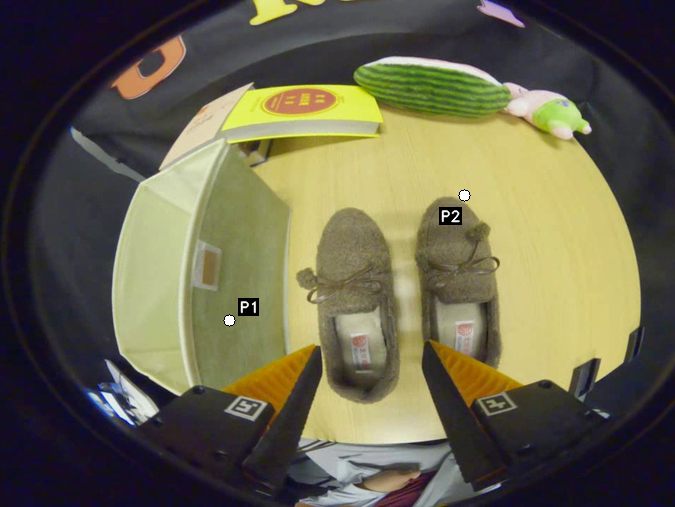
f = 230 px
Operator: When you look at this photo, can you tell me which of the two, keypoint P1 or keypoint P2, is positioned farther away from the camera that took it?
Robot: keypoint P2
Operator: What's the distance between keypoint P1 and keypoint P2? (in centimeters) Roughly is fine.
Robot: 32
